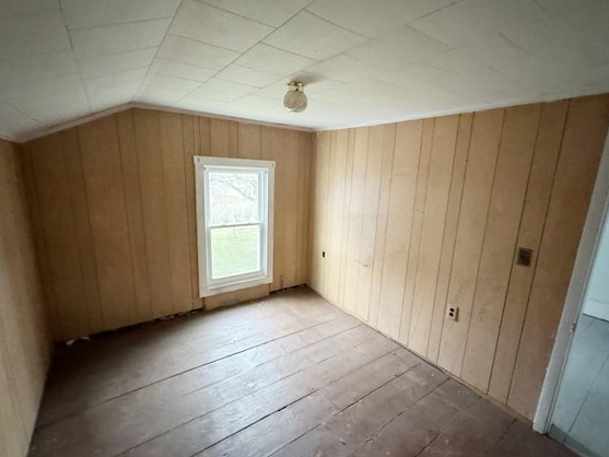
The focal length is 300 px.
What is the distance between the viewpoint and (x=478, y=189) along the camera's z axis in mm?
2136

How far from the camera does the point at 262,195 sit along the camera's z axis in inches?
139

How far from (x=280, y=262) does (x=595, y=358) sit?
3.29m

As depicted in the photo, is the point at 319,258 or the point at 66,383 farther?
the point at 319,258

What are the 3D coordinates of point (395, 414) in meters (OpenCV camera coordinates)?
(0.62, 1.28, 2.01)

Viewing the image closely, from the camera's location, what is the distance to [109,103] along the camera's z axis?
2194 mm

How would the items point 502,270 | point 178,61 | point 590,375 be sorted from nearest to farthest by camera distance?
point 178,61 < point 502,270 < point 590,375

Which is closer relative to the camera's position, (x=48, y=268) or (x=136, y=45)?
(x=136, y=45)

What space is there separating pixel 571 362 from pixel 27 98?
4.26 meters

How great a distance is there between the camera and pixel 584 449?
1.78 metres

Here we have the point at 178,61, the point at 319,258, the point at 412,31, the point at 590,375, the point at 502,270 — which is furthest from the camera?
the point at 319,258

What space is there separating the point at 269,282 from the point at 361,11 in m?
3.21

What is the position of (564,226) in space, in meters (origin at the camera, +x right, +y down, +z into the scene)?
(1.55, -0.01, 1.73)

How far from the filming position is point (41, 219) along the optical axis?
242 cm

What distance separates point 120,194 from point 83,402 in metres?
1.65

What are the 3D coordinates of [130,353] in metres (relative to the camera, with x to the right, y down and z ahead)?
(-1.50, 1.08, 2.57)

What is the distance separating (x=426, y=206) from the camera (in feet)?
8.13

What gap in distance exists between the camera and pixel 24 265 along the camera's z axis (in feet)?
6.83

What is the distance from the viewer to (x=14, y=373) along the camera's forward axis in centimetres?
163

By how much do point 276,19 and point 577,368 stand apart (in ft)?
11.4

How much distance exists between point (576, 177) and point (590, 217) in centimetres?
24

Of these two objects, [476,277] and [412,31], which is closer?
[412,31]

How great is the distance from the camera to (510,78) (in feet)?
4.83
